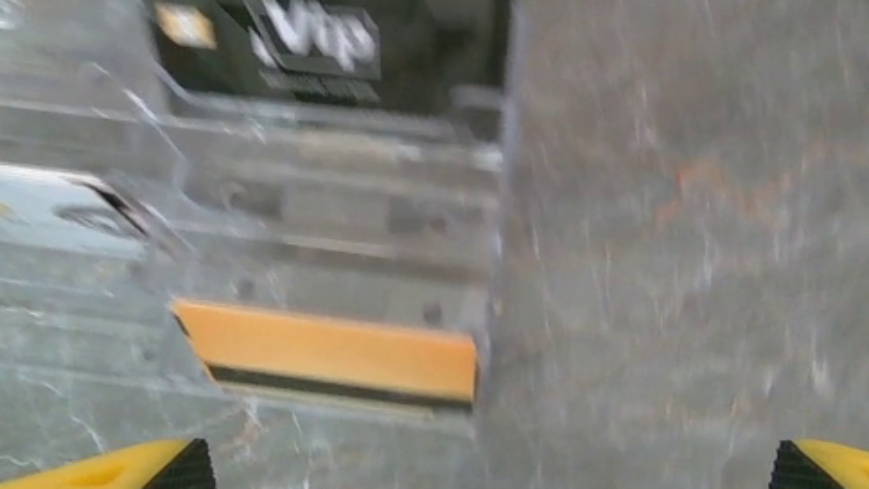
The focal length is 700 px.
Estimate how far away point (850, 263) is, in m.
0.247
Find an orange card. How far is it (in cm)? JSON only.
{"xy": [329, 362], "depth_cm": 21.2}
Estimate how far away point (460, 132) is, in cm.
18.1
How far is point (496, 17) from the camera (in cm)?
15.9
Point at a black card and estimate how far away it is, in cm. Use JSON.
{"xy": [329, 26], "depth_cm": 16.4}
